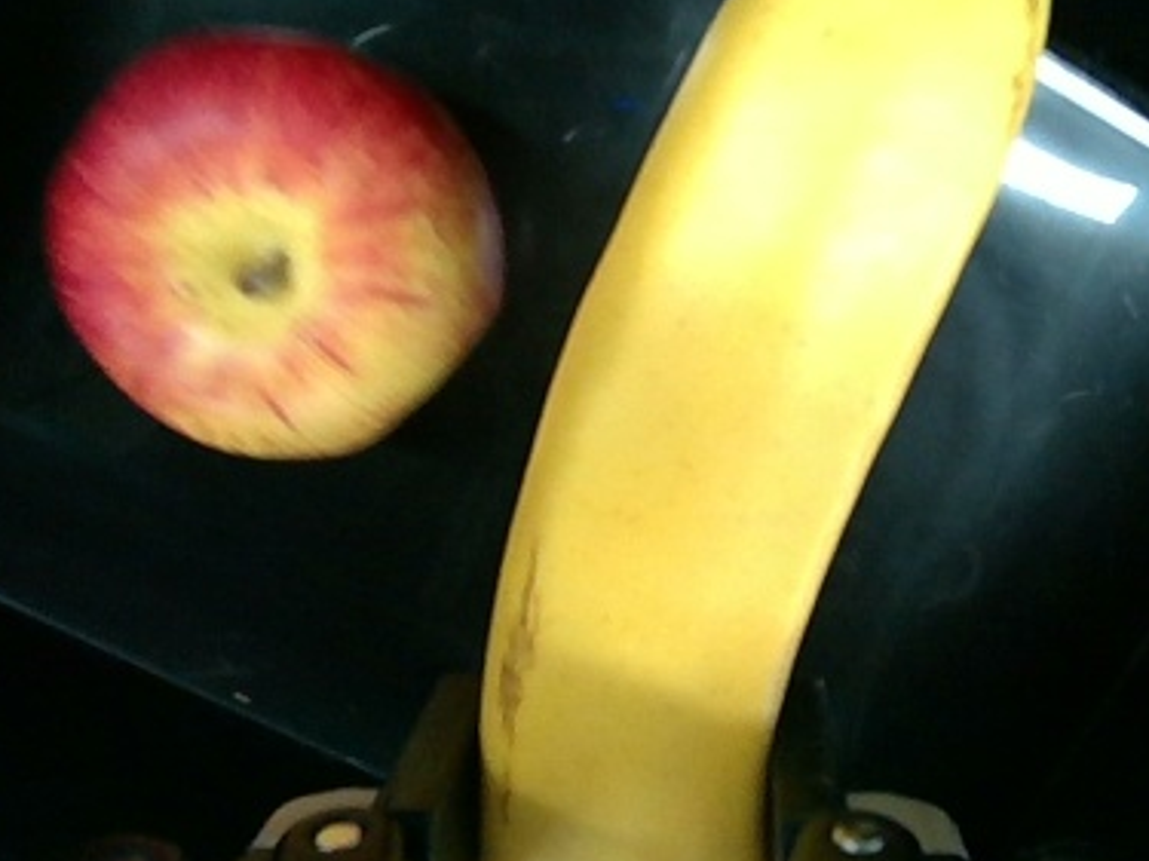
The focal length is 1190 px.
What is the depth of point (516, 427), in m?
0.262
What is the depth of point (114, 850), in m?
0.113
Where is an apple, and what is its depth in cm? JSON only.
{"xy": [274, 225], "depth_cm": 18.4}
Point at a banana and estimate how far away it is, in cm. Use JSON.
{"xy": [819, 179], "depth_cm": 12.0}
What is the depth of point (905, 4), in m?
0.119
